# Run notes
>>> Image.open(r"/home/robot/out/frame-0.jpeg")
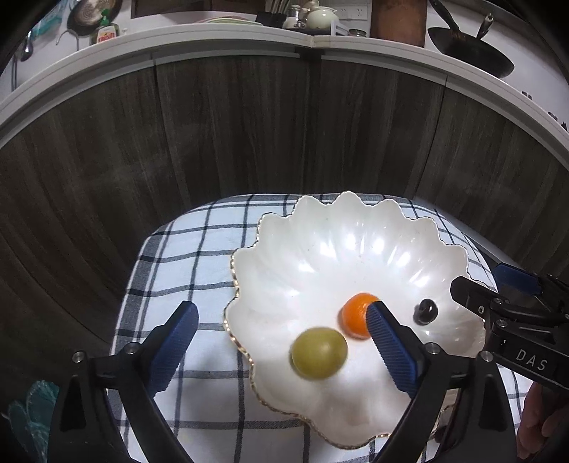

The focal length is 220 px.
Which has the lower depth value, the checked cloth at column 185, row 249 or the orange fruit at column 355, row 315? the orange fruit
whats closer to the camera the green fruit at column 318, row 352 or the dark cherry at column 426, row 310 the green fruit
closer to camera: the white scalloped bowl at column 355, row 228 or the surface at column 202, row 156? the white scalloped bowl at column 355, row 228
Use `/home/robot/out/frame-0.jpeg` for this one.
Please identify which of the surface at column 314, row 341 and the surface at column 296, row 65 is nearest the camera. the surface at column 314, row 341
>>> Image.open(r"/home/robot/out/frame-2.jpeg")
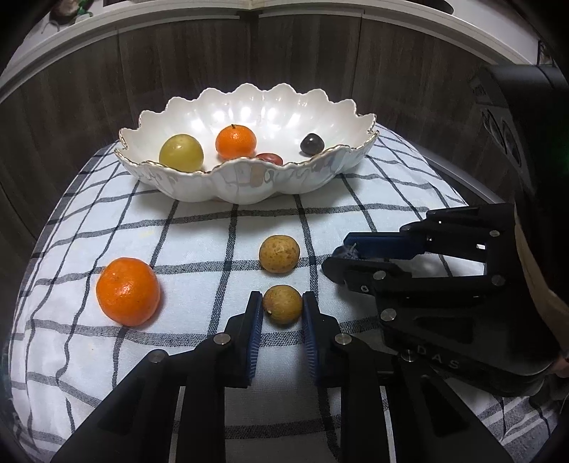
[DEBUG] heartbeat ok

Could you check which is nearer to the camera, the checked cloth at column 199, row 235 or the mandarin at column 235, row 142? the checked cloth
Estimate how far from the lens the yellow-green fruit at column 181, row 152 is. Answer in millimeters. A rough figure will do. 178 mm
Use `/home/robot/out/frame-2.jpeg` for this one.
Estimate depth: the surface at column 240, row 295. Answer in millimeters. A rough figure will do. 136 mm
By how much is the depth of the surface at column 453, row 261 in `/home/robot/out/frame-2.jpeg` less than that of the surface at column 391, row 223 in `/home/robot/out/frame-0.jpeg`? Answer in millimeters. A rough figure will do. 117 mm
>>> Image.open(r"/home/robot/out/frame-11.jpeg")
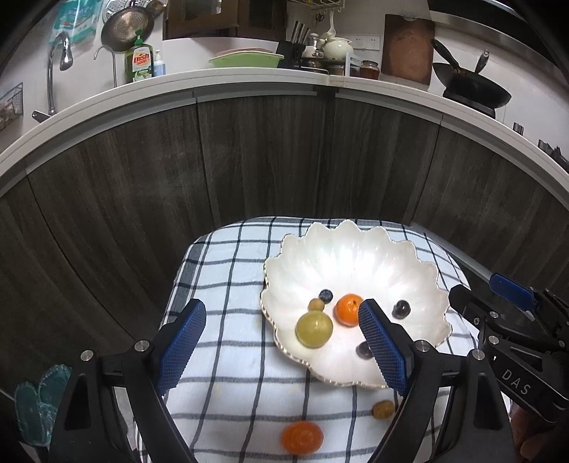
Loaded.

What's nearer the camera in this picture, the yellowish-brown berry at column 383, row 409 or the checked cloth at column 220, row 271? the yellowish-brown berry
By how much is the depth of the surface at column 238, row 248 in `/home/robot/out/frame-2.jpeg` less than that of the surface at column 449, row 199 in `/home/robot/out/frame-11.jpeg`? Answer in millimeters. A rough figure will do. 301 mm
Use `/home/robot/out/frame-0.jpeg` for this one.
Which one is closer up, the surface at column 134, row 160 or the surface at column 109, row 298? the surface at column 134, row 160
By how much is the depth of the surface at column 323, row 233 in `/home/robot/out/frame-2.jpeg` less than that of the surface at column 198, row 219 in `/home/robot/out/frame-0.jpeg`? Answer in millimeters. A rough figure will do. 162 mm
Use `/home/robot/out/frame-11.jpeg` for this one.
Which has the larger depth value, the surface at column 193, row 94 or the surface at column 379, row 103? the surface at column 379, row 103
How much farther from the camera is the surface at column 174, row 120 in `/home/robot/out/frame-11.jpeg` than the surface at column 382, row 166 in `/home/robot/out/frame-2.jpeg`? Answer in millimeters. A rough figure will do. 112 mm
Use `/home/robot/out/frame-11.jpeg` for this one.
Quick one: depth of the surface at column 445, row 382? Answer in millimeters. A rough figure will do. 52 mm
